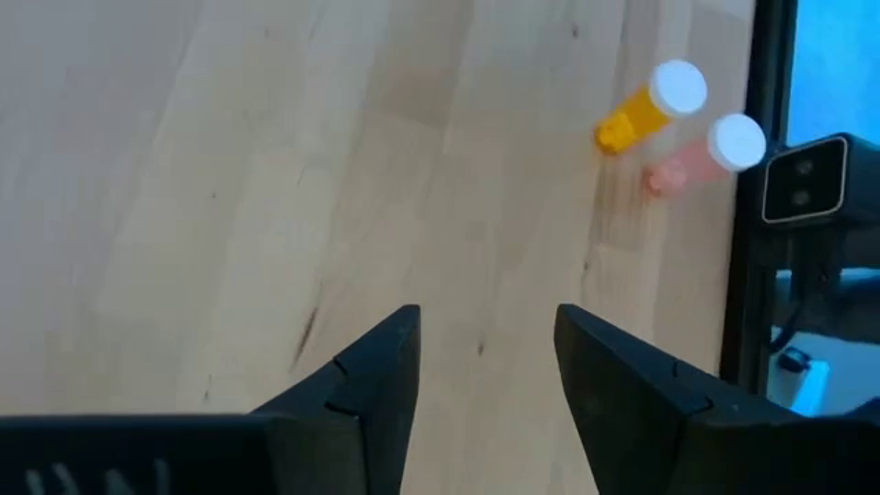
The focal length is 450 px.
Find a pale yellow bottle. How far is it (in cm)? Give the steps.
Position in the image: (667, 101)
Edge pixels: (595, 132), (702, 75)
Size in pixels = √((702 − 595)² + (132 − 75)²) = 121 px
Physical size ≈ 6.2 cm
Distance from the camera = focal length × physical size / size in pixels = 450 × 6.2 / 121 = 23.1 cm
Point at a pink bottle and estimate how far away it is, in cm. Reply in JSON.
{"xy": [722, 153], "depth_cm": 21.4}
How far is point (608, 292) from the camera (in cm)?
25.7
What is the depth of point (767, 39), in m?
0.31
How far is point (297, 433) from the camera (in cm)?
3.9
